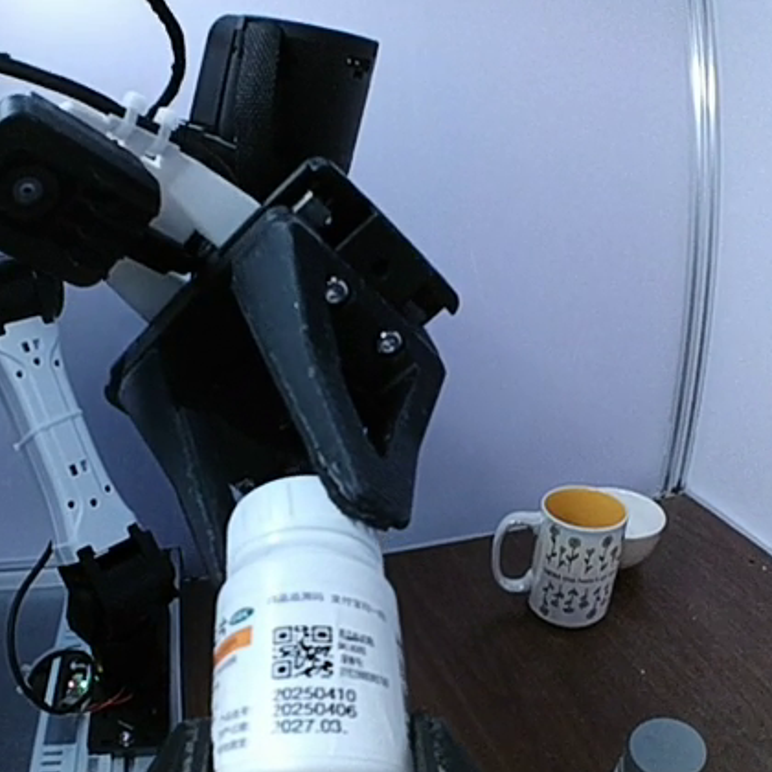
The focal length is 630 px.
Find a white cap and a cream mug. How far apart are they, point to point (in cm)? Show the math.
White cap: pixel (283, 506), depth ≈ 11.0 cm
Cream mug: pixel (594, 557), depth ≈ 51.9 cm
Gap across the image ≈ 29.3 cm
Depth gap = 51.9 - 11.0 = 40.9 cm
Distance = sqrt(gap across the image^2 + depth gap^2) = sqrt(29.3^2 + 40.9^2) = 50.3 cm
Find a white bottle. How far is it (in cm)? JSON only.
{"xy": [307, 662], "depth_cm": 8.4}
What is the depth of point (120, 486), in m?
0.70
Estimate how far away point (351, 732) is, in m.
0.08
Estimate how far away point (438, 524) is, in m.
0.78
